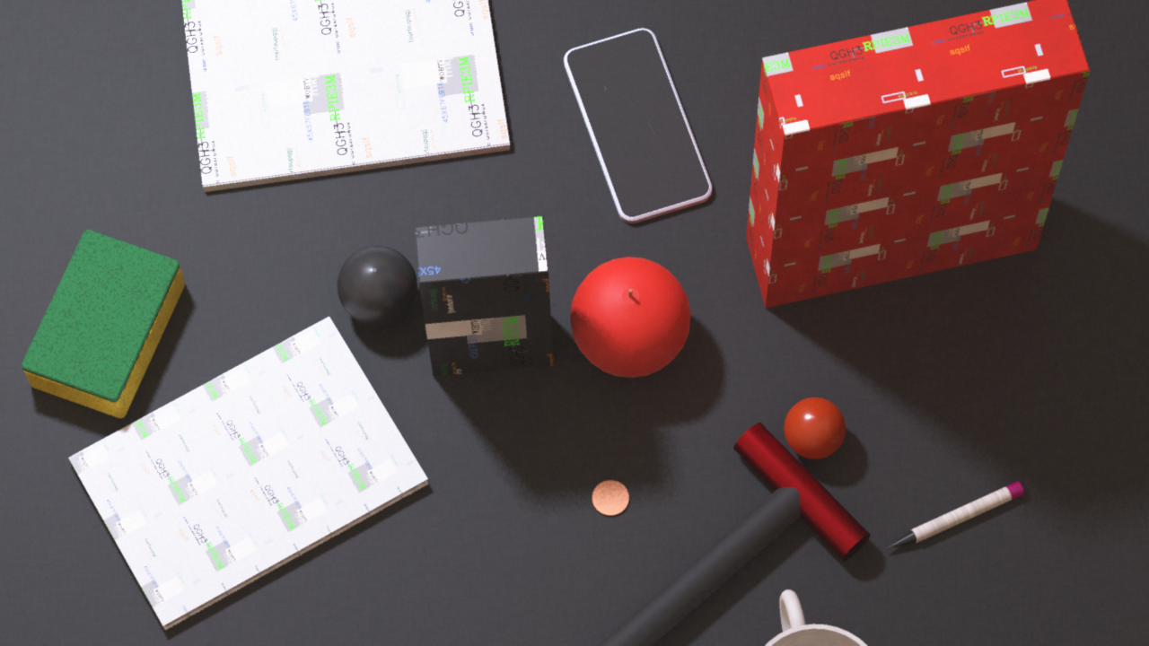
Tell me how far it is between the pen @ (x=960, y=514) and the box @ (x=911, y=149).

1 foot

the camera and the point at (x=1112, y=47) more than 20 feet apart? Reply YES or NO.

NO

Not the pixel distance, the real one: how far is the point at (x=384, y=142) from the coin @ (x=610, y=498)?

1 foot

The pen @ (x=960, y=514) closer than 3 feet to the lens? Reply YES or NO.

NO

How far does the camera sit from the box @ (x=911, y=149)?

7 feet

Looking at this photo, what's the depth of the point at (x=405, y=192)?

8 feet

